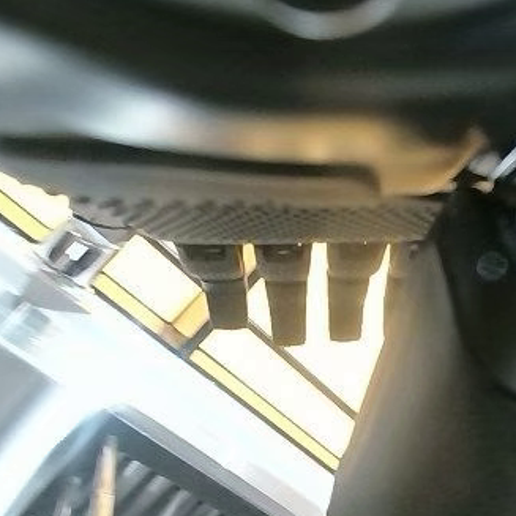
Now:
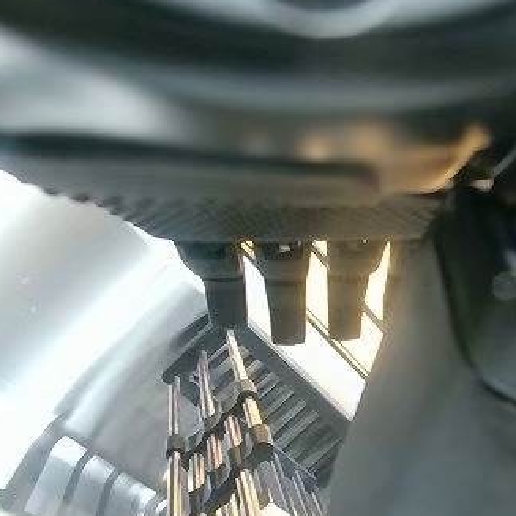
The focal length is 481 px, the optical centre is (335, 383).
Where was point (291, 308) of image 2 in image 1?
on the gripper
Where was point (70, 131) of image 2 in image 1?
on the gripper
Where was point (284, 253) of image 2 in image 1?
on the gripper
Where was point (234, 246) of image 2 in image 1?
on the gripper
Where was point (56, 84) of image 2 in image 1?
on the gripper
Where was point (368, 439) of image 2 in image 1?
on the gripper
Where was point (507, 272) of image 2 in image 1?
on the gripper
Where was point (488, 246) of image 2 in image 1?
on the gripper
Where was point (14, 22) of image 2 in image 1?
on the gripper
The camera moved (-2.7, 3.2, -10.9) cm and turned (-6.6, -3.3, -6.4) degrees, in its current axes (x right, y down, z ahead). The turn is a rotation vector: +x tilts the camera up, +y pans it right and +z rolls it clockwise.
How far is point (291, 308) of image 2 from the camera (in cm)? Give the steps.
In image 1: it moves with the camera, so can't triangulate
Depth by eye ≈ 14.9 cm
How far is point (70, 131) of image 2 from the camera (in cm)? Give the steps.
In image 1: it moves with the camera, so can't triangulate
Depth by eye ≈ 5.0 cm
